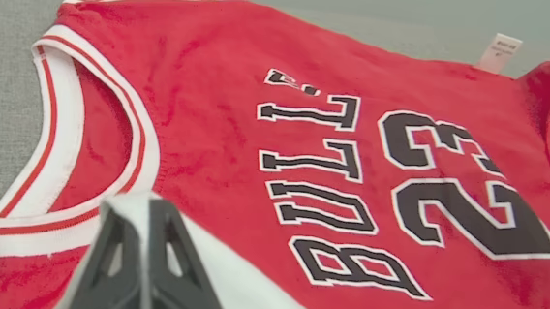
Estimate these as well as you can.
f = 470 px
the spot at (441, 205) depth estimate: 29.6 cm.
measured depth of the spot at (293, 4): 82.7 cm.
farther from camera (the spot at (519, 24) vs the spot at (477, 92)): The spot at (519, 24).
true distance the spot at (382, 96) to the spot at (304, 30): 7.2 cm.
